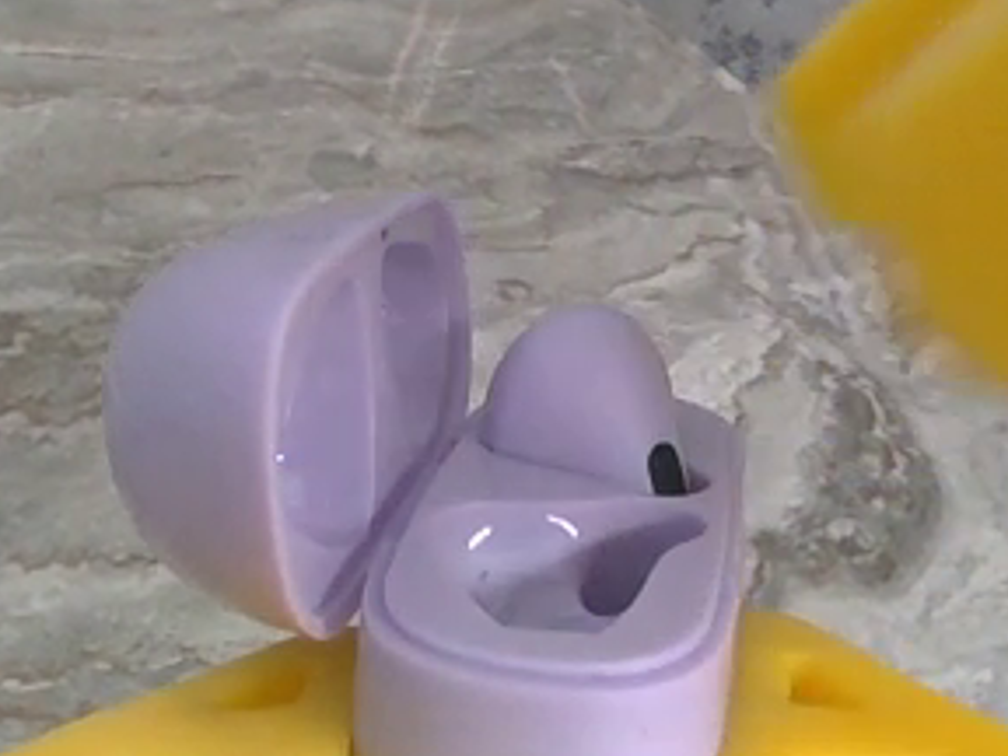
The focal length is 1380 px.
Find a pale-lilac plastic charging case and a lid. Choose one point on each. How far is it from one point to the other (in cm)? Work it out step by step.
Pale-lilac plastic charging case: at (309, 470), depth ≈ 7.7 cm
Lid: at (288, 376), depth ≈ 7.3 cm
Difference across the image ≈ 0.6 cm
Depth difference = 7.7 − 7.3 = 0.4 cm
Distance = √(difference across the image² + depth difference²) = √(0.6² + 0.4²) = 0.7 cm
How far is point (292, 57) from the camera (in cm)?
54.4
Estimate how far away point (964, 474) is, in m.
0.482
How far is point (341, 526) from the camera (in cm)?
7.9
